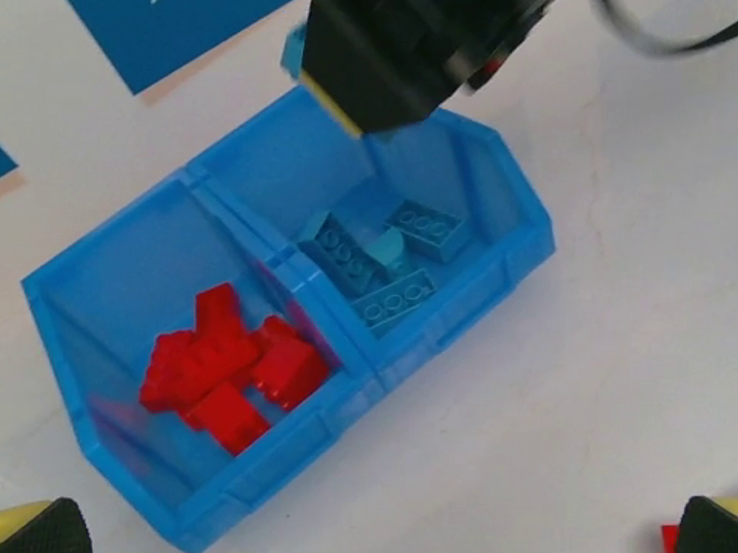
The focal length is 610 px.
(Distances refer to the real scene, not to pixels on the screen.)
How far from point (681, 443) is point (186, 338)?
356 mm

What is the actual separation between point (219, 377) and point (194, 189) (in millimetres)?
142

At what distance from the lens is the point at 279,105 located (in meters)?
0.500

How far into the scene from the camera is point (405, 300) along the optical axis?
436 millimetres

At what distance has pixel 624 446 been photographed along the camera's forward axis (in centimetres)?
33.4

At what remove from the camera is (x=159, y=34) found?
567mm

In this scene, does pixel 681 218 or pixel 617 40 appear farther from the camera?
pixel 617 40

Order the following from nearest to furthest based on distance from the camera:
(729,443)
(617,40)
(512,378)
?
(729,443) → (512,378) → (617,40)

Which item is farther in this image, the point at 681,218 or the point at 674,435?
the point at 681,218

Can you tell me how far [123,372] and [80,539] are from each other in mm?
419

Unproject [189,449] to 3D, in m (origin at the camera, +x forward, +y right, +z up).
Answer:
(0.432, -0.130, -0.125)

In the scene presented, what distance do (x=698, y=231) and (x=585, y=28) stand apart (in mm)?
309

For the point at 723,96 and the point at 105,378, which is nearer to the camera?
the point at 105,378

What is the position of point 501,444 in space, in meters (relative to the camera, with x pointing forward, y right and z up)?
(0.359, 0.080, -0.101)

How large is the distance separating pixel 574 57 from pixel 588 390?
1.238 feet

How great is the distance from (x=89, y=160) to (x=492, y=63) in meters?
0.494

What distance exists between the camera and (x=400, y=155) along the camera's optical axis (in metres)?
0.497

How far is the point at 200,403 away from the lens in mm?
422

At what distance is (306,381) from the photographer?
419mm

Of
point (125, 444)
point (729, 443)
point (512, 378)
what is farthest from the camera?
point (512, 378)

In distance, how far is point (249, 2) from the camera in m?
0.593

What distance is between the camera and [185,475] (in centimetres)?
41.1

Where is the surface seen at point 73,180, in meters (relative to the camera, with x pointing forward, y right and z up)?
(0.595, -0.291, 0.094)
